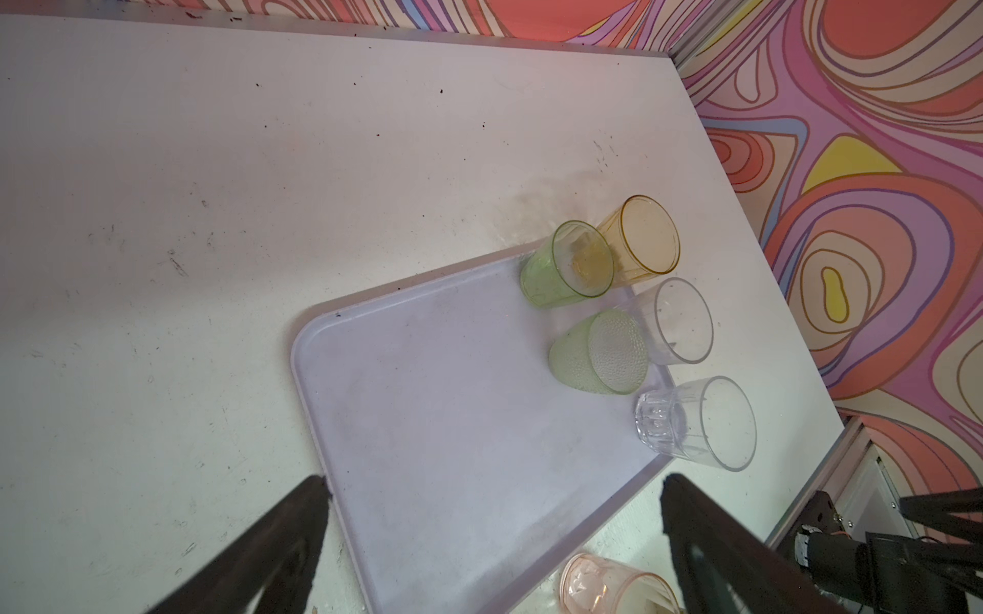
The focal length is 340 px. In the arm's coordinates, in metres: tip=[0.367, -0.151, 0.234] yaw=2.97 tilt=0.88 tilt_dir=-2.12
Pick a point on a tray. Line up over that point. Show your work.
Tray: pixel (483, 463)
Where the gripper would land: (380, 454)
Offset right in the image ≈ 0.092 m
Offset up in the image ≈ -0.010 m
Image right, in the arm's axes = (cos(yaw), sin(yaw)) = (cos(2.97), sin(2.97)) = (-0.985, 0.171)
Image up, in the arm's axes = (-sin(yaw), cos(yaw)) = (-0.171, -0.985)
Move = offset right × image right + offset up × image up = 0.092 × (-0.985, 0.171) + (-0.010) × (-0.171, -0.985) = (-0.089, 0.026) m
Target = tip + move = (0.367, -0.151) + (-0.089, 0.026) = (0.278, -0.125) m
Distance to move = √((-0.089)² + 0.026²) = 0.093 m
Already lined up (within 0.02 m)? 0.093 ≥ 0.02, so no
